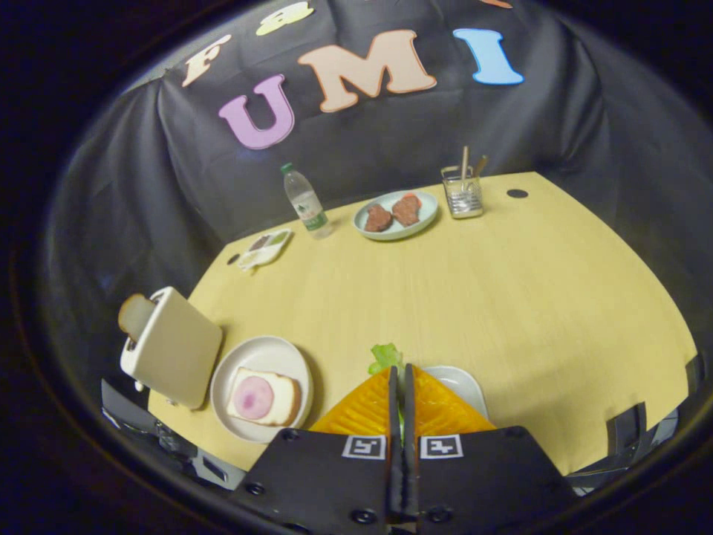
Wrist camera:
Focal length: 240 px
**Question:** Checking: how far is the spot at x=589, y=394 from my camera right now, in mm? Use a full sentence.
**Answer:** Relative to the camera, the spot at x=589, y=394 sits at a depth of 139mm.

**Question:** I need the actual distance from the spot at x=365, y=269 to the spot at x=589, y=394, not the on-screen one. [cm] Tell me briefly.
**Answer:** Straight-line distance, the spot at x=365, y=269 to the spot at x=589, y=394: 45.0cm.

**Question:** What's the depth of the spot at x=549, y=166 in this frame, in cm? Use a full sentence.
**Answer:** The spot at x=549, y=166 has a depth from the camera of 59.1cm.

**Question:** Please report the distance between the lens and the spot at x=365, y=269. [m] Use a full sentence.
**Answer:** The estimated depth of the spot at x=365, y=269 from the camera is 0.486m.

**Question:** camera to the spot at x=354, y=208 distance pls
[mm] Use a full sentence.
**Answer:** The distance from the camera to the spot at x=354, y=208 is 791mm.

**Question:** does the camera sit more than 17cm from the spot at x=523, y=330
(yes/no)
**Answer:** Yes.

